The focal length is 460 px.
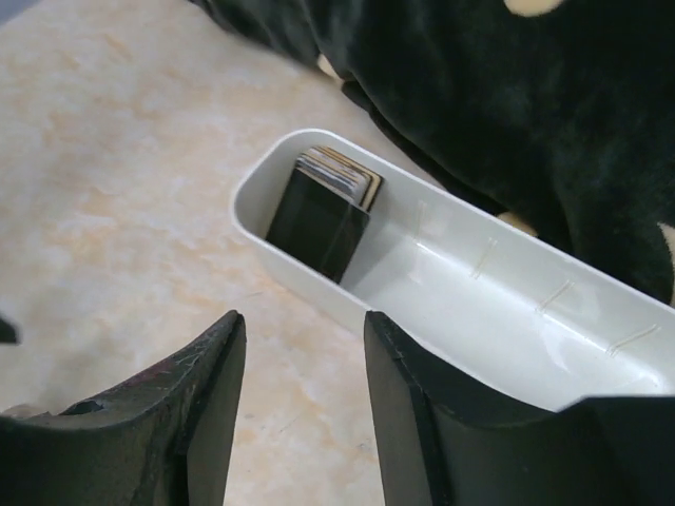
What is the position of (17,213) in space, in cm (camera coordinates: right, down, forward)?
(-30.9, -3.8, 42.5)

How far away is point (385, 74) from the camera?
354 mm

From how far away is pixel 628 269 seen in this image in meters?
0.313

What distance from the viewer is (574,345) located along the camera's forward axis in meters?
0.338

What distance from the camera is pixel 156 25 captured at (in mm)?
529

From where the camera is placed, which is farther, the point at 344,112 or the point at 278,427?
the point at 344,112

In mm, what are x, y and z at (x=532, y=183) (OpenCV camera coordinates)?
(147, -52, 350)

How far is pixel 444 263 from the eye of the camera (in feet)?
1.238

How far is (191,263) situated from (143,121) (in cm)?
17.9

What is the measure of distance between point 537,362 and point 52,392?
1.227ft

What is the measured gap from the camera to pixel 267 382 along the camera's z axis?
0.345 meters

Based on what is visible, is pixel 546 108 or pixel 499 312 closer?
pixel 546 108

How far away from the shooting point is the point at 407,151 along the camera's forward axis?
42.0cm

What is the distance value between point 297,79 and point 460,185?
21.0 centimetres

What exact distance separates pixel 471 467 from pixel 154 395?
0.054 metres

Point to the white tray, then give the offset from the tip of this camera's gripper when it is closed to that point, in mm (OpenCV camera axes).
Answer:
(504, 316), offset (138, 28, 206)

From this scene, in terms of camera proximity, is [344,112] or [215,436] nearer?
[215,436]

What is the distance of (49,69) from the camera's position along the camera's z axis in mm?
510
